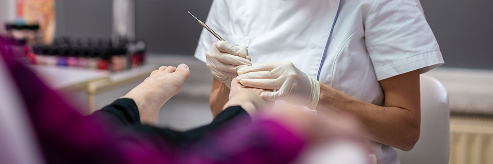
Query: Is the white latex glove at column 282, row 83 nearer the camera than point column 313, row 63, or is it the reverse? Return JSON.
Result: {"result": "white latex glove at column 282, row 83"}
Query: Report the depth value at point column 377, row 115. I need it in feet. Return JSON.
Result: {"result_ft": 4.0}
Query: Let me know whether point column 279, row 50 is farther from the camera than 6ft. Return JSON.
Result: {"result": false}
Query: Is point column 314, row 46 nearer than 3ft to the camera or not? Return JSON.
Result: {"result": false}
